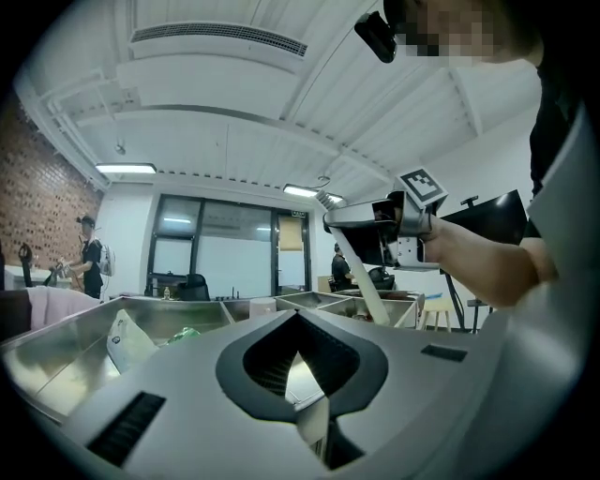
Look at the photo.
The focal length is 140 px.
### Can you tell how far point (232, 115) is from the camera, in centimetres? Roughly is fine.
That's 116 cm.

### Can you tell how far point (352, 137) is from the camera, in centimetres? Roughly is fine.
That's 179 cm.

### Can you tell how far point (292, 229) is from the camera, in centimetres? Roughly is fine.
That's 349 cm.

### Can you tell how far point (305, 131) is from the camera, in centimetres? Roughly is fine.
That's 163 cm.

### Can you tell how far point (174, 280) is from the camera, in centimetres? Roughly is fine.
That's 205 cm.

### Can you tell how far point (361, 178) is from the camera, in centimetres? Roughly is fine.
That's 274 cm.

